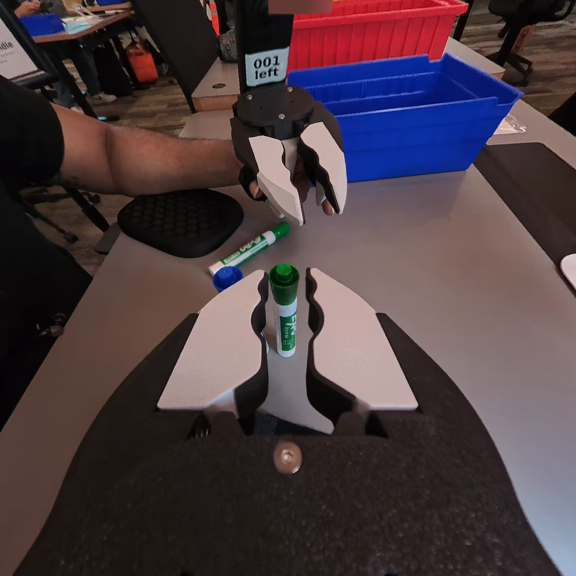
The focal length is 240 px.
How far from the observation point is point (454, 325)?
241mm

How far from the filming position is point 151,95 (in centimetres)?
318.1

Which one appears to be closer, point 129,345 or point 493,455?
point 493,455

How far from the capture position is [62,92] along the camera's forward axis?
8.480 feet

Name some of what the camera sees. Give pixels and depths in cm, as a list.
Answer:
- long blue plastic bin [405, 137]: 33.3 cm
- smooth grey table [421, 249]: 30.2 cm
- upright green-capped white dry-erase marker [284, 308]: 16.4 cm
- red ribbed plastic bin [367, 34]: 56.7 cm

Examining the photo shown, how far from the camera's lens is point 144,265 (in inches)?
12.58

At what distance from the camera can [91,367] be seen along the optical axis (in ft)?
0.795

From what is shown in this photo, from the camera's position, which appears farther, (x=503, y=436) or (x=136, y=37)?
(x=136, y=37)

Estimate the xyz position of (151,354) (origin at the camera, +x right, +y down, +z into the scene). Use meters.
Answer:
(-0.044, 0.021, 0.077)

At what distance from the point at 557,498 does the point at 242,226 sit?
15.31 inches

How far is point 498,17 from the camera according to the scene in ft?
12.462

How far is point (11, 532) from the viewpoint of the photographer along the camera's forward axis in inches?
6.85

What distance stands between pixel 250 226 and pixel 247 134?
0.145 meters

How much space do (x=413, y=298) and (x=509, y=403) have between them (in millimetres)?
114

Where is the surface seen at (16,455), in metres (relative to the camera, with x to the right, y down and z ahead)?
(-0.227, 0.140, 0.202)

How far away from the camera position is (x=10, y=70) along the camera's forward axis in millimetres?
464

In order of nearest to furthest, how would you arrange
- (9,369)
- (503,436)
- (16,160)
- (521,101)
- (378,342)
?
(378,342) → (503,436) → (9,369) → (16,160) → (521,101)

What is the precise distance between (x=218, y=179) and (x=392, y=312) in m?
0.291
